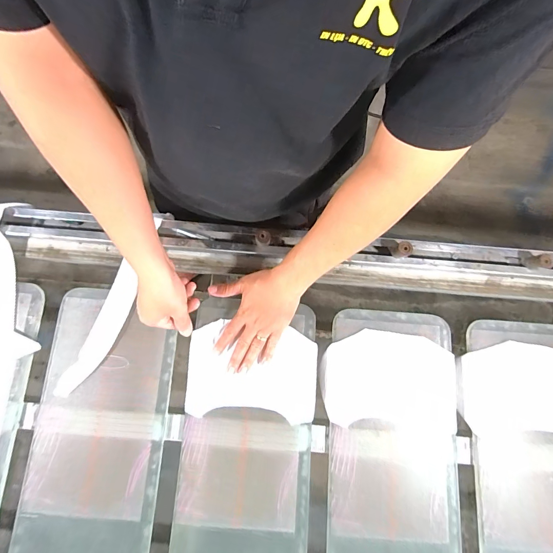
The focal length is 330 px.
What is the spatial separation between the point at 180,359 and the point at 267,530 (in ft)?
0.915

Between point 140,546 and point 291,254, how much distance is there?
1.562ft

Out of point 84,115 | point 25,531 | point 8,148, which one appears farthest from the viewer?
point 8,148

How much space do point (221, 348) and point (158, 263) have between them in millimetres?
189

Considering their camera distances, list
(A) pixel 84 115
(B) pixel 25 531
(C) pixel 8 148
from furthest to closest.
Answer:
(C) pixel 8 148, (B) pixel 25 531, (A) pixel 84 115

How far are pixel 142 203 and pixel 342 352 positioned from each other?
398mm

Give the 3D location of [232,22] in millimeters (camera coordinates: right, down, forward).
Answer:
(-27, -158, 188)

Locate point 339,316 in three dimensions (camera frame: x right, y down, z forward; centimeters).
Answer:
(10.8, 6.4, 57.3)

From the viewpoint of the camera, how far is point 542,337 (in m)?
0.574

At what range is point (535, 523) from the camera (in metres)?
0.542

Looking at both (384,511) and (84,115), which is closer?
(84,115)

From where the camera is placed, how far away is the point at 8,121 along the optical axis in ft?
4.526

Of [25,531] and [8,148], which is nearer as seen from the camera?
[25,531]

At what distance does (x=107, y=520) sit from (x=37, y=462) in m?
0.136

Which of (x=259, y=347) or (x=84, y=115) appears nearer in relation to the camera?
(x=84, y=115)

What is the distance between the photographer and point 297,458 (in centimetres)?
54.1

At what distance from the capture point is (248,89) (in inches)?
9.39

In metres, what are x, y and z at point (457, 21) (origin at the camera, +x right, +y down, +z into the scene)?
(0.113, -0.160, 0.193)

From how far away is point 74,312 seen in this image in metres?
0.554

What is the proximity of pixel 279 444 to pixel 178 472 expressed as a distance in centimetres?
15.8

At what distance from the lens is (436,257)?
1.912 ft

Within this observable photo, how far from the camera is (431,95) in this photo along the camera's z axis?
0.244 meters

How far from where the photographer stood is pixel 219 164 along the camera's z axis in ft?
1.054
